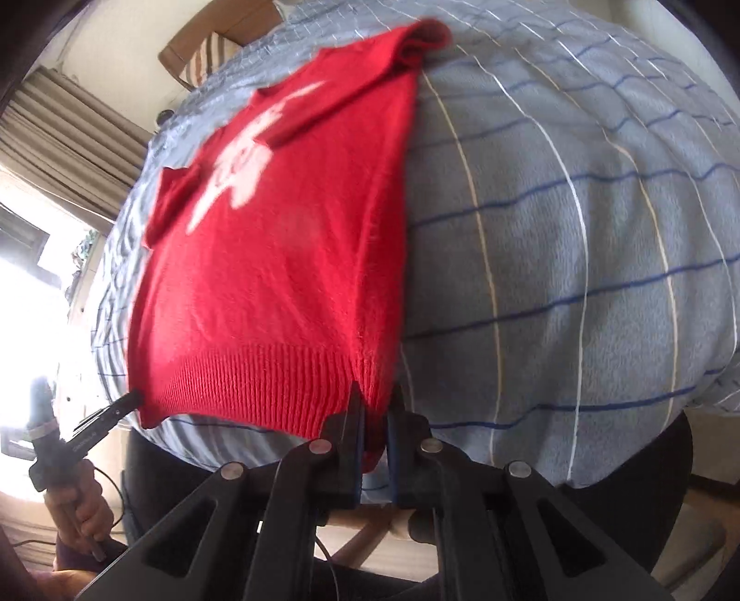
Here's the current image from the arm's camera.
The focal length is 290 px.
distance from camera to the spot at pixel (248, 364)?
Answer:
Approximately 15.0 centimeters
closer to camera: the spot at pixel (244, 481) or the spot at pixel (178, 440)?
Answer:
The spot at pixel (244, 481)
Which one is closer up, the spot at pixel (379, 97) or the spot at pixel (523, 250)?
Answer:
The spot at pixel (523, 250)
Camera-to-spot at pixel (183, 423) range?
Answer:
Approximately 22.8 centimeters
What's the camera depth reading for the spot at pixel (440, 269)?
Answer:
Approximately 12.5 centimeters
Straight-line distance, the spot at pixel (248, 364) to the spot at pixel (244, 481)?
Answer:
Approximately 9.9 centimeters
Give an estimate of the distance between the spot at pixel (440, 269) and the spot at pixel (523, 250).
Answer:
Approximately 3.9 centimeters
